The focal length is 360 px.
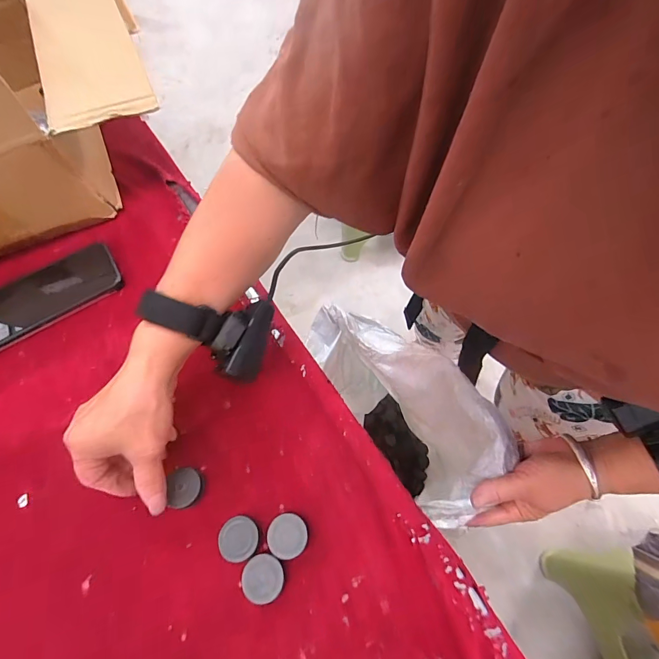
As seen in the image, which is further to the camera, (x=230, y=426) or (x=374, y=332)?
(x=374, y=332)

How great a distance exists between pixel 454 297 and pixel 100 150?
0.538 meters

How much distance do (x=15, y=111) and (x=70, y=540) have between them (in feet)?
1.357

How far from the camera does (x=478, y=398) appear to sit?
1.269 feet

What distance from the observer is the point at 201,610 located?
0.288 metres

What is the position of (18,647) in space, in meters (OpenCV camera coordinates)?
(-0.243, 0.249, 0.284)

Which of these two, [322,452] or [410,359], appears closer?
[322,452]

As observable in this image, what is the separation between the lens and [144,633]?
28.2cm

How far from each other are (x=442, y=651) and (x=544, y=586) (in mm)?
890

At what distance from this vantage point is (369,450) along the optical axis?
0.334m

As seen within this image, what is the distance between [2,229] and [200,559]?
0.434m

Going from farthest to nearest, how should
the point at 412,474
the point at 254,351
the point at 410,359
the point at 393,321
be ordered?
the point at 393,321 > the point at 412,474 > the point at 410,359 > the point at 254,351

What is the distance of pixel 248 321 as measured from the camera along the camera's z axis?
29.7 cm

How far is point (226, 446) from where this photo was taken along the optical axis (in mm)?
344

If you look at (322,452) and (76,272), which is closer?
(322,452)

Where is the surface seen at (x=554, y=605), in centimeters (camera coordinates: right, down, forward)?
(55.4, 67.9, 89.4)

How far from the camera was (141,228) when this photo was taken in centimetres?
48.0

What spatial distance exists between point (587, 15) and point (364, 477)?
0.318 m

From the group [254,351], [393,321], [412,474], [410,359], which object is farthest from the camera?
[393,321]

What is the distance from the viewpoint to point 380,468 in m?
0.327

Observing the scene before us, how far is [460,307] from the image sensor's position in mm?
297

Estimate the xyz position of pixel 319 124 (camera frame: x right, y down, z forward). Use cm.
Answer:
(-0.6, -12.1, 21.5)

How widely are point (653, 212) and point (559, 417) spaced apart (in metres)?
0.378
